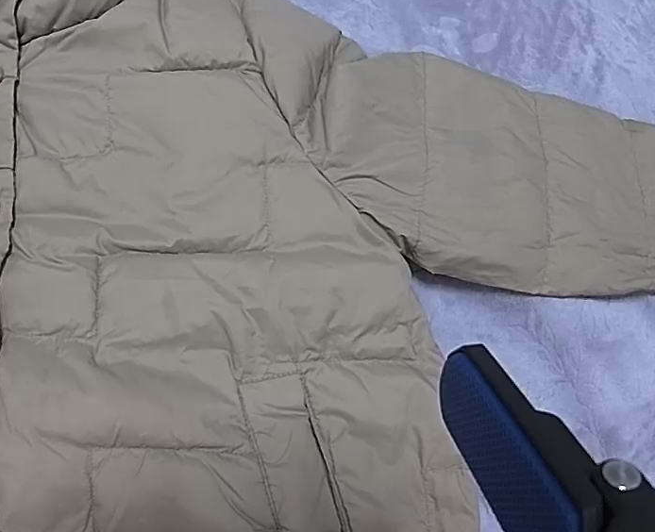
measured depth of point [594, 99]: 46 centimetres
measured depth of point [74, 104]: 35 centimetres
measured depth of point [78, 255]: 32 centimetres
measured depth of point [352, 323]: 34 centimetres
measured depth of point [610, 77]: 47 centimetres
